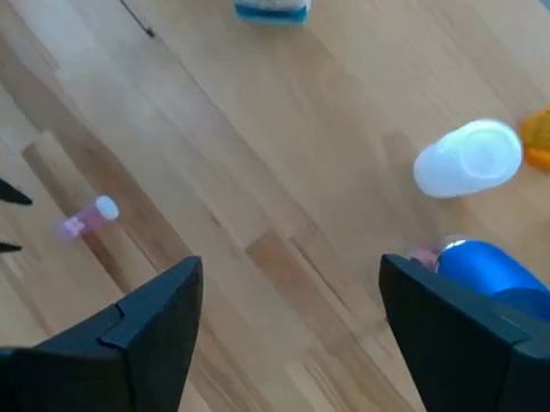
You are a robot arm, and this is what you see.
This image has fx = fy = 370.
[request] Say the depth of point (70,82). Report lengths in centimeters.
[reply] 41.1 centimeters
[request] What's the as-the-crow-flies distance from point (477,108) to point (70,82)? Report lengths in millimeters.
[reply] 408 millimeters
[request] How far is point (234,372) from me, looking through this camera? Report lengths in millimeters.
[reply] 383 millimeters
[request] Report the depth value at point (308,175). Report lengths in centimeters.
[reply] 23.9 centimeters
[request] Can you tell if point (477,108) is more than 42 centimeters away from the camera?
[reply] No
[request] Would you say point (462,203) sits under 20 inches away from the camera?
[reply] Yes
